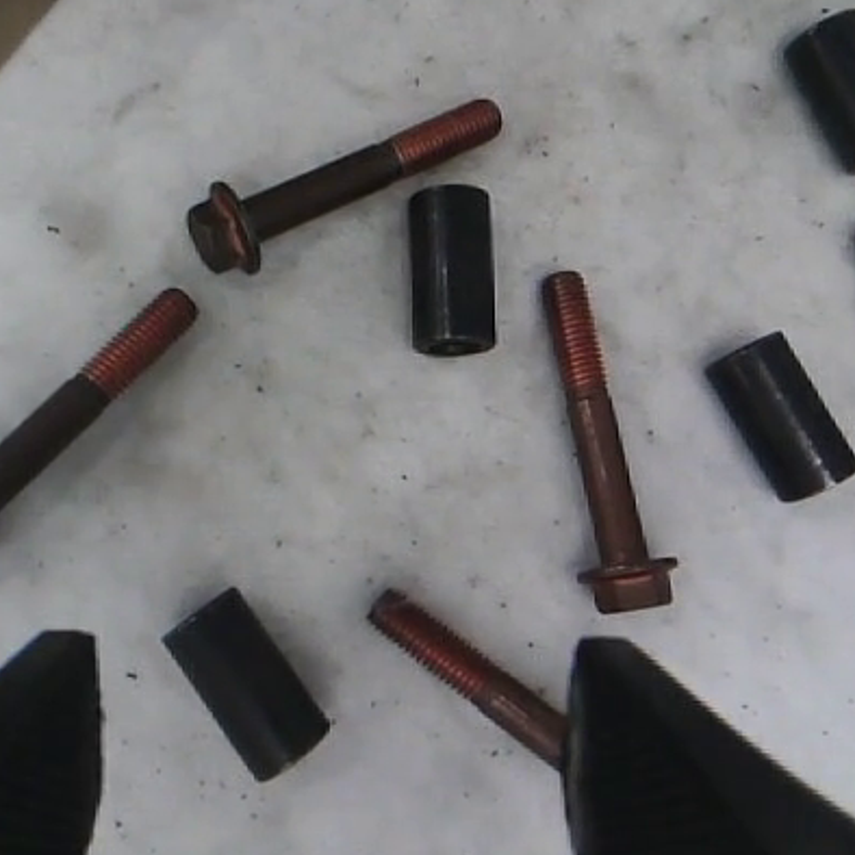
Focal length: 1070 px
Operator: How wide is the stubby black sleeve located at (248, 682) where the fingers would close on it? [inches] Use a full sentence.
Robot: The stubby black sleeve located at (248, 682) is roughly 0.7 inches across.
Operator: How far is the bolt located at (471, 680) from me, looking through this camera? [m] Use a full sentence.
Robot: Relative to the camera, the bolt located at (471, 680) sits at a depth of 0.213 metres.
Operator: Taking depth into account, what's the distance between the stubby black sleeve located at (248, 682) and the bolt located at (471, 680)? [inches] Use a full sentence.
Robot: The direct distance between the stubby black sleeve located at (248, 682) and the bolt located at (471, 680) works out to 1.8 inches.
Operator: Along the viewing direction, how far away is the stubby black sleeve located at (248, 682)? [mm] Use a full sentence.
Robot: In camera coordinates, the stubby black sleeve located at (248, 682) has a depth of 202 millimetres.
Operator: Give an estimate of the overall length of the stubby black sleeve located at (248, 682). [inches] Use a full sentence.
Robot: Measured along its longest side, the stubby black sleeve located at (248, 682) is about 1.3 inches.
